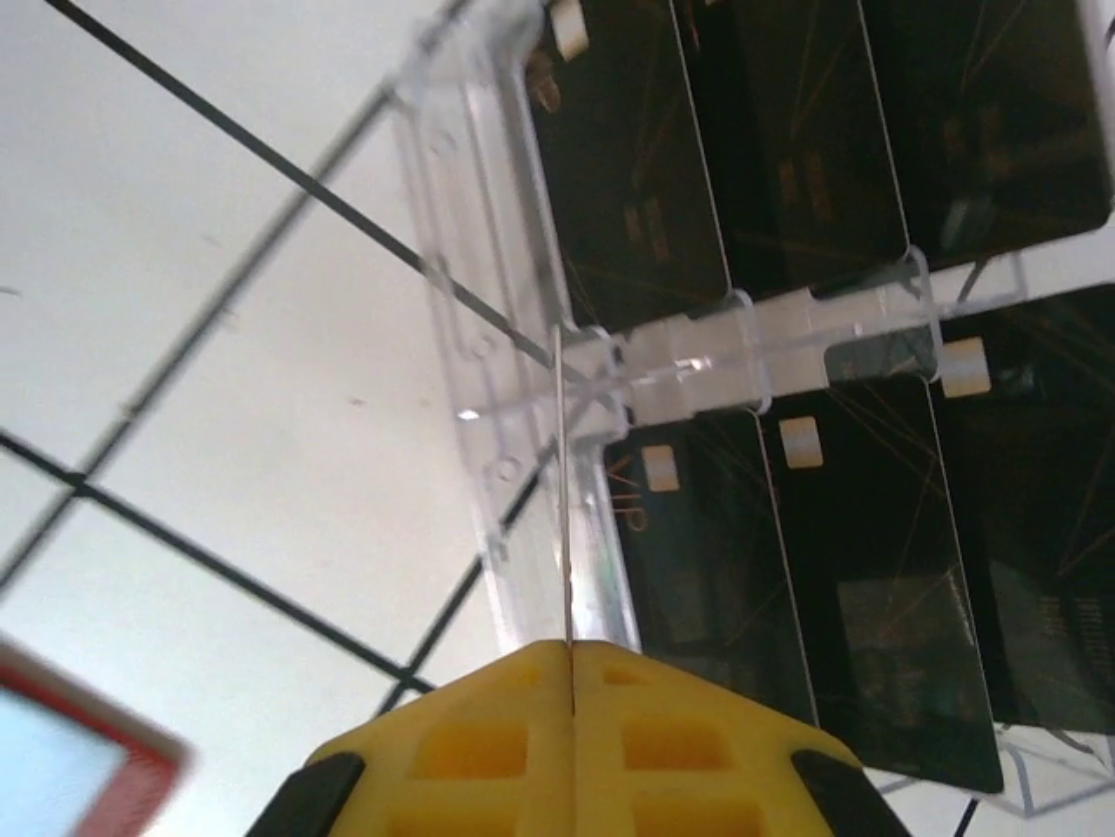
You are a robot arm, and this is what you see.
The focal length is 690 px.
How long is the thin black rectangular card located at (861,496) in reality? Tell me briefly. Probably 8.3 cm.
Does the thin black rectangular card located at (861,496) surpass 1 cm in width? True or false? True
Range to the thin black rectangular card located at (861,496)? Tell me briefly. Looks like 14.3 cm.
